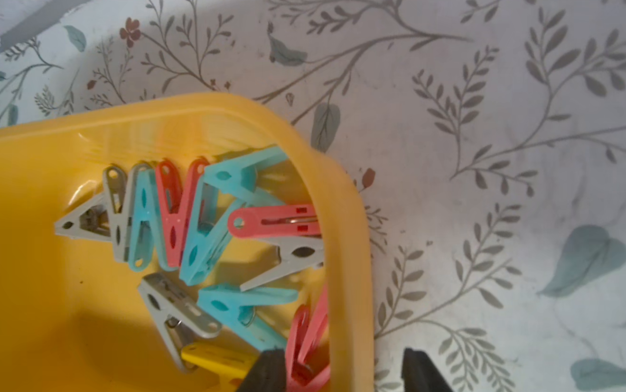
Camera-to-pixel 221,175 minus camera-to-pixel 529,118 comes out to 5.1 cm.
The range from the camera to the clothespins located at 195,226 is 17.8 cm.
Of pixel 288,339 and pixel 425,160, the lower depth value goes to pixel 425,160.
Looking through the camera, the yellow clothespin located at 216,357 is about 17.8 cm away.
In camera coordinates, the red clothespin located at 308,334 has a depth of 15.6 cm.
